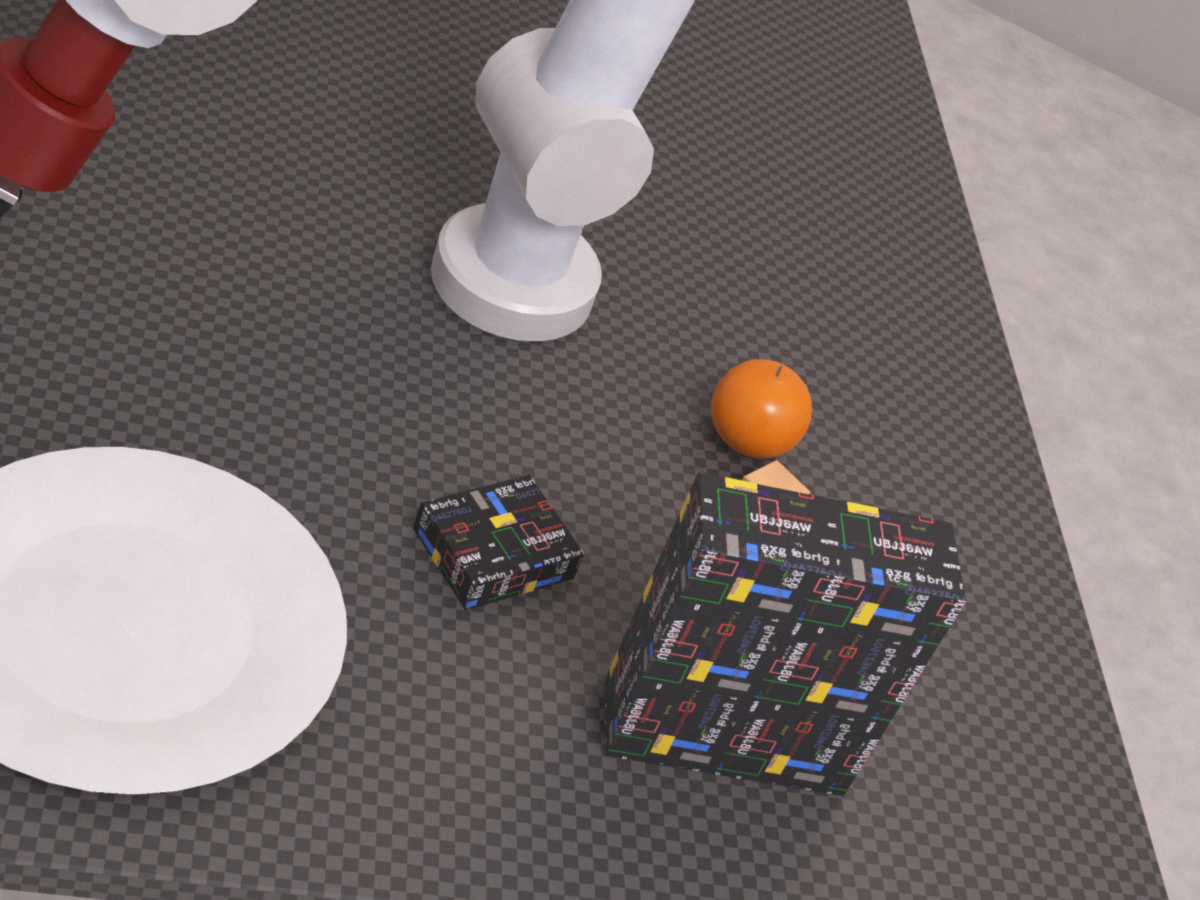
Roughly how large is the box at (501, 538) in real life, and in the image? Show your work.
Real size ≈ 9.0 cm
Edge pixels: (433, 559), (561, 521)
Size in pixels = √((561 − 433)² + (559 − 521)²) = 134 px
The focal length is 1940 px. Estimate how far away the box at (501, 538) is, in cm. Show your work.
Depth = focal length × real size / size in pixels = 1940 × 9.0 / 134 = 130.3 cm
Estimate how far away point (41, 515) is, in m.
1.20
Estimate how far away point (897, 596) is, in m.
1.09
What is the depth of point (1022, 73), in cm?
368.1
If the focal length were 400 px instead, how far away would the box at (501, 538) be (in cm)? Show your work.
Depth = focal length × real size / size in pixels = 400 × 9.0 / 134 = 26.9 cm
